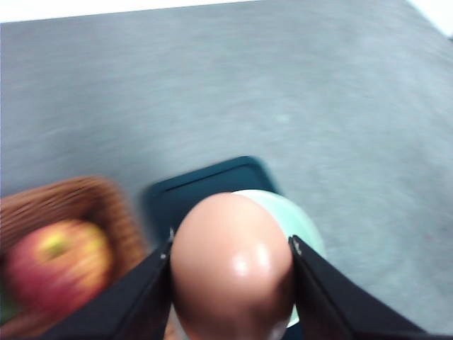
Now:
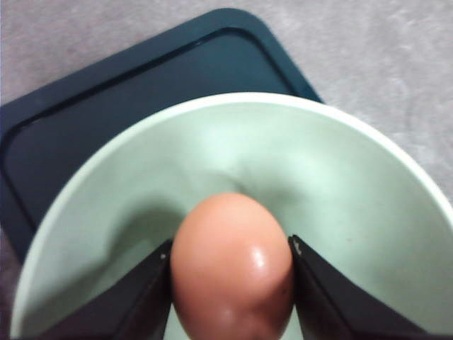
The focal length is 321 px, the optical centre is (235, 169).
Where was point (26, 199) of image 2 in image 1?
[164, 220]
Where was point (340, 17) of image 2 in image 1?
[294, 164]
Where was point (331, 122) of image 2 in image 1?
[283, 204]
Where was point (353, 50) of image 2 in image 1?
[299, 179]
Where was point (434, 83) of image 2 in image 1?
[334, 198]
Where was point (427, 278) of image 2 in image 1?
hidden
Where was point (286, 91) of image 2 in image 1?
[269, 192]
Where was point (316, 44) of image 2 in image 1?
[283, 175]
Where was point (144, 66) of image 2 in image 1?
[212, 175]
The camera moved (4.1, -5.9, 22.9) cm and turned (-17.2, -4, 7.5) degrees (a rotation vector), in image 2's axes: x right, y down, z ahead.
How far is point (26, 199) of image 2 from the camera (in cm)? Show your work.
Match in image 1: (164, 220)
Lens distortion: small
With the camera's turn undone = (164, 220) rotated by (17.2, 4, -7.5) degrees = (188, 130)
Disparity in x = 188 - 26 = 162 px
Pixels from centre = 188 - 235 = -47 px
Depth = (focal length * move right - pixels from centre * move ahead) / disparity = (321 * 4.1 - (-47) * 22.9) / 162 = (1316.1 - (-1076.3)) / 162 = 2392.4 / 162 = 14.8 cm
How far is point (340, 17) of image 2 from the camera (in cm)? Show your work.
Match in image 1: (294, 164)
Lens distortion: small
With the camera's turn undone = (294, 164) rotated by (17.2, 4, -7.5) degrees = (314, 53)
Disparity in y = 53 - 17 = 36 px
Pixels from centre = 53 - 169 = -116 px
Depth = (focal length * move down - pixels from centre * move ahead) / disparity = (321 * (-5.9) - (-116) * 22.9) / 36 = (-1893.9 - (-2656.4)) / 36 = 762.5 / 36 = 21.2 cm
